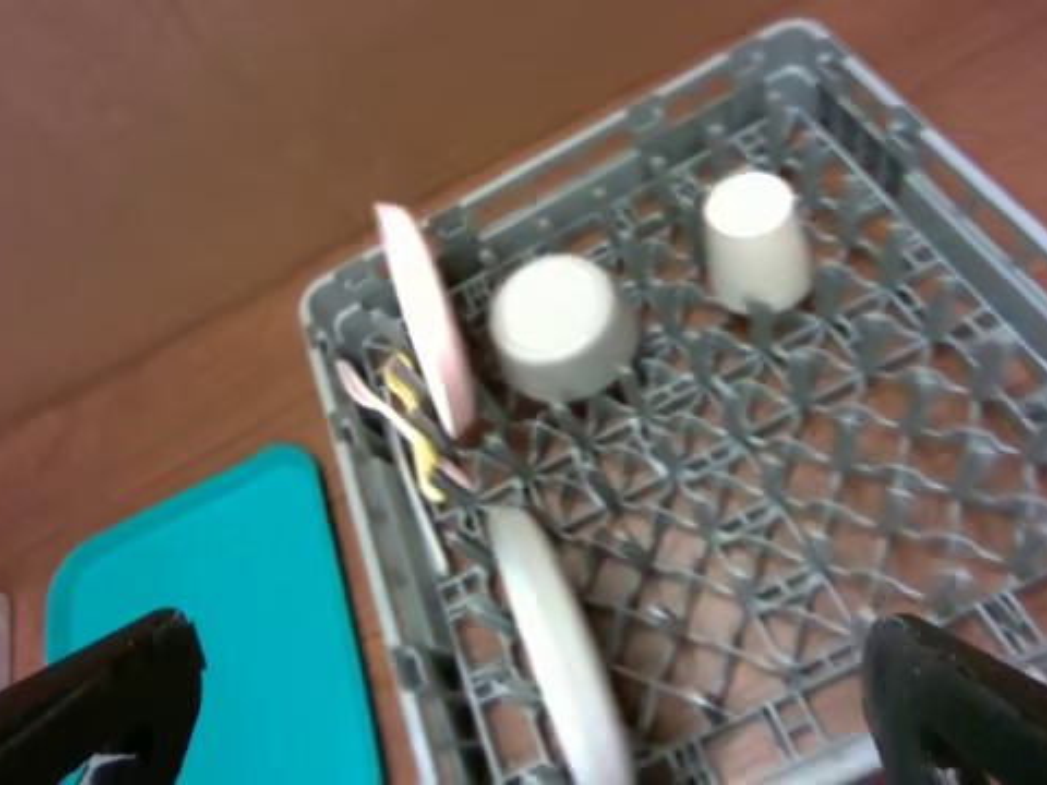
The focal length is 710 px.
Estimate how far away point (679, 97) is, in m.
0.588
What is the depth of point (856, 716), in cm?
42.9
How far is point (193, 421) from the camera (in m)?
0.736
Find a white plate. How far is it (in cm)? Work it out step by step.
Position in the image: (563, 655)
Opposite edges: (529, 656), (589, 635)
Apparent span = √((589 − 529)² + (656 − 635)²) = 64 px
Actual span ≈ 2.9 cm
Distance from the camera = focal length × actual span ÷ apparent span = 710 × 2.9 ÷ 64 = 32.2 cm
